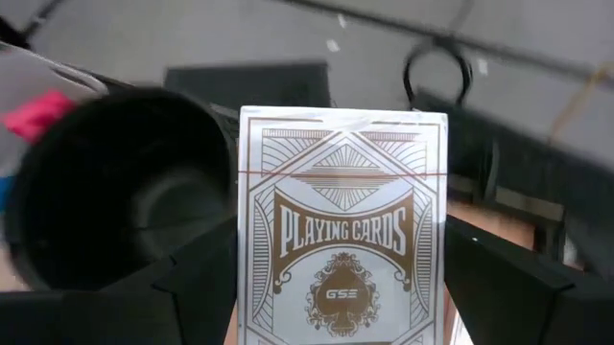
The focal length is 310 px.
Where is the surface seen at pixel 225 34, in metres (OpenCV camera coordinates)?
(-0.368, -0.627, 1.380)

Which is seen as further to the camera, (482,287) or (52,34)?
(52,34)

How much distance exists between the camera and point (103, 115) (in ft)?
0.905

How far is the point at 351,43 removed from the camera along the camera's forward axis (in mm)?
1361

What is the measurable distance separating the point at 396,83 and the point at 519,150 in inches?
38.85

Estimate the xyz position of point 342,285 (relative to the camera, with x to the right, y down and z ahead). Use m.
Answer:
(0.010, 0.033, 0.092)

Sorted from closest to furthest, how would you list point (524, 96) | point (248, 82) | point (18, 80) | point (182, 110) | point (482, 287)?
point (482, 287), point (182, 110), point (18, 80), point (248, 82), point (524, 96)

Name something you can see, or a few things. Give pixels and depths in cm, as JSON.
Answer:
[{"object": "round black pot", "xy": [115, 206], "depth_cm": 33.8}]

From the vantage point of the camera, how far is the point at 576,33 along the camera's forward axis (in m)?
1.338

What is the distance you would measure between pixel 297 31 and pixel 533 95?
3.398 ft

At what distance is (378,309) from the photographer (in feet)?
0.303

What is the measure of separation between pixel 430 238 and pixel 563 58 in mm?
1674

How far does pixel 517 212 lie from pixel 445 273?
0.312 m

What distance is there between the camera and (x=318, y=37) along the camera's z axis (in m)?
1.376

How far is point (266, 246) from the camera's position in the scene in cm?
9.1

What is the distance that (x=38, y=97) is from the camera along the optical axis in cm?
38.1

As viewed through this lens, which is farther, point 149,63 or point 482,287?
point 149,63

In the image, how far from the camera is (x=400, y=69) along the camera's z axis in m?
1.305
